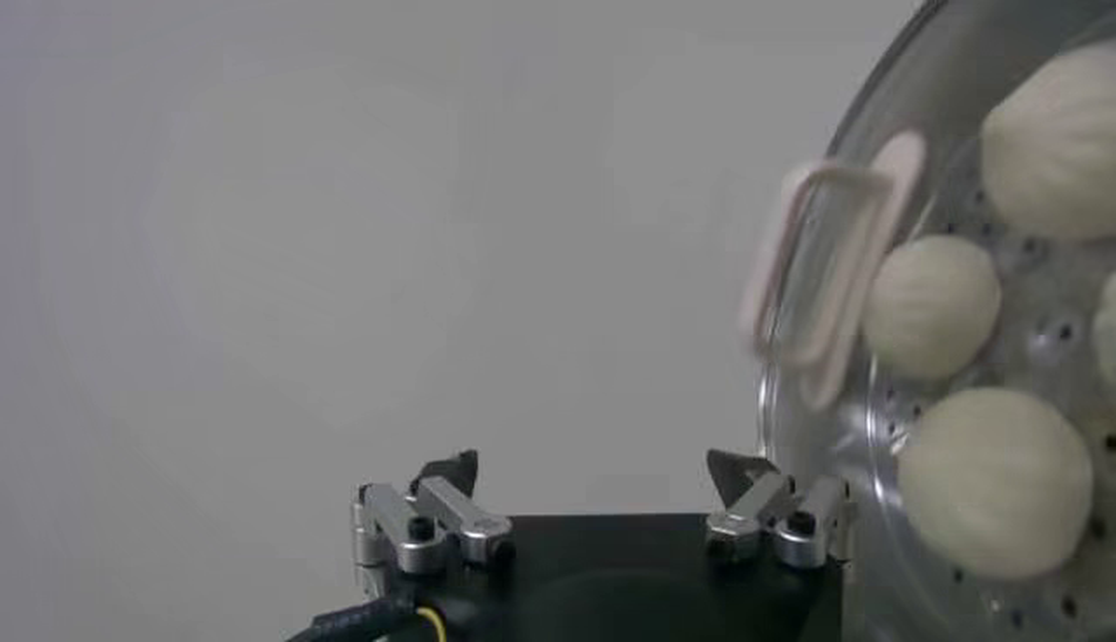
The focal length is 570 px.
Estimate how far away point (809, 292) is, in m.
0.359
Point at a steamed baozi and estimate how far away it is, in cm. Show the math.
Position in the image: (932, 307)
Edges: (915, 377), (950, 237)
Span in the image = √((950 − 915)² + (377 − 237)²) = 144 px
Actual span ≈ 7.6 cm
Depth = focal length × actual span ÷ span in the image = 570 × 7.6 ÷ 144 = 30.1 cm
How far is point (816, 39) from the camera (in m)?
0.522
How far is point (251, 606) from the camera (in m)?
0.597
